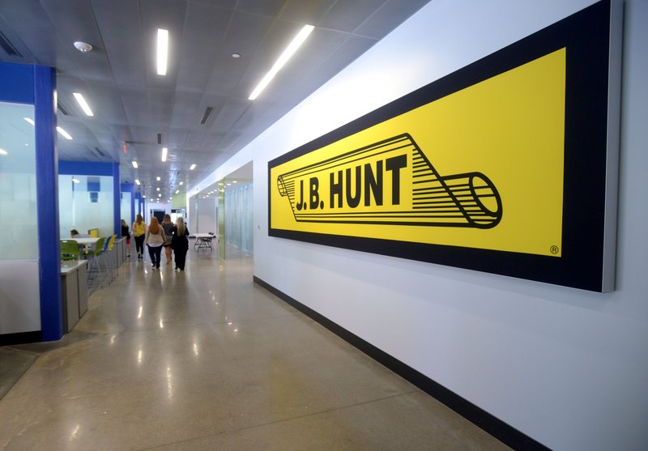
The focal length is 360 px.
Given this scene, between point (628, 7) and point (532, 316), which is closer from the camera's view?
point (628, 7)

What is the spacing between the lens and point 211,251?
15789 millimetres

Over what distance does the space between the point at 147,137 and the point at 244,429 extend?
7.74 metres

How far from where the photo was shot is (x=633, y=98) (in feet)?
5.97

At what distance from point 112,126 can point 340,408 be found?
290 inches

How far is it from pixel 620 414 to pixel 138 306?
6512 mm

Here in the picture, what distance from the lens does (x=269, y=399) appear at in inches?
122

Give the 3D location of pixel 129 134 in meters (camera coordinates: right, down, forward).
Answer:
(-4.44, -2.09, 8.11)

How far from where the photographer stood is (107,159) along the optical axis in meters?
11.5

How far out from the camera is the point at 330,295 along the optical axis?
498 centimetres

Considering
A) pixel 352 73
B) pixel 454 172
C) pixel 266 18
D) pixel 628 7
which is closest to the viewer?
pixel 628 7

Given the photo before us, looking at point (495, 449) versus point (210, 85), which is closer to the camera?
point (495, 449)

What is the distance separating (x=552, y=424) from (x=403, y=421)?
1.03m

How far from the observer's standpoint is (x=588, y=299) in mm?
2000

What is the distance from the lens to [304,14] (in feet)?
11.2

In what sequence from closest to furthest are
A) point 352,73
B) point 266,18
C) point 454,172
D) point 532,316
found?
point 532,316 < point 454,172 < point 266,18 < point 352,73

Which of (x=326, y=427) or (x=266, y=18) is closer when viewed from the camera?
(x=326, y=427)

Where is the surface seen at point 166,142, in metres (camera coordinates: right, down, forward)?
(-4.00, -2.12, 9.05)

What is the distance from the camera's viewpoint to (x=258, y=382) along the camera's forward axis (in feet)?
11.2

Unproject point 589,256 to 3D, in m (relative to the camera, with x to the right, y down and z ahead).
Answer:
(1.43, 0.17, 1.92)

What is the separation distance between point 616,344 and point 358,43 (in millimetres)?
3596

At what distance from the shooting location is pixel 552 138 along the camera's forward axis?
6.91 ft

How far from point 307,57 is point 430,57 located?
1704 millimetres
